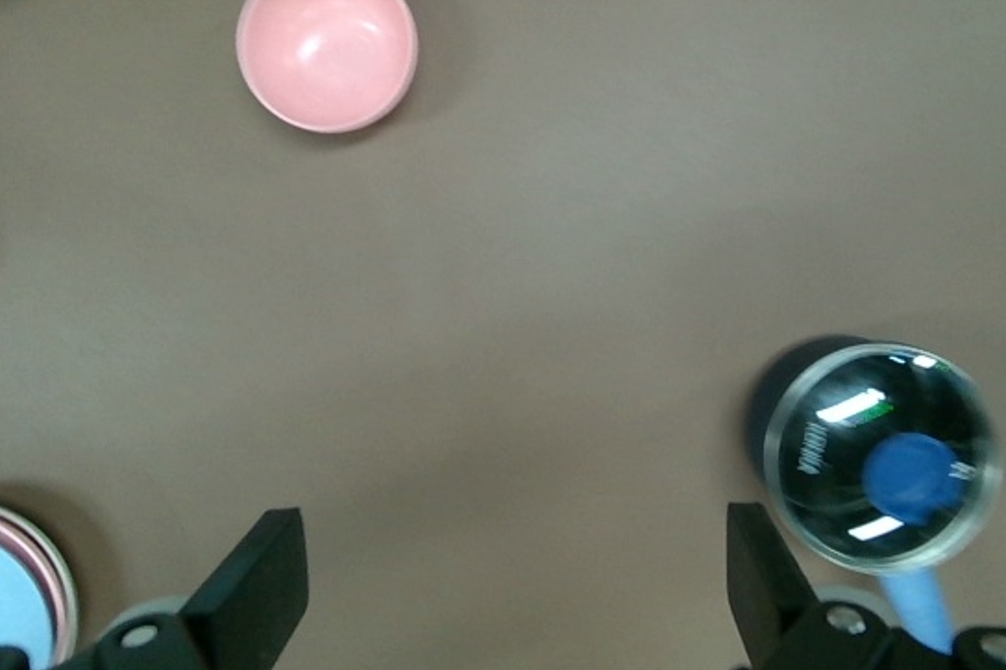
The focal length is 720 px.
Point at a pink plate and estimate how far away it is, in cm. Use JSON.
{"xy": [328, 32], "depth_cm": 59.9}
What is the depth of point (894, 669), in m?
0.10
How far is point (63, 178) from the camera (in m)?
0.61
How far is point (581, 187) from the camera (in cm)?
61.1
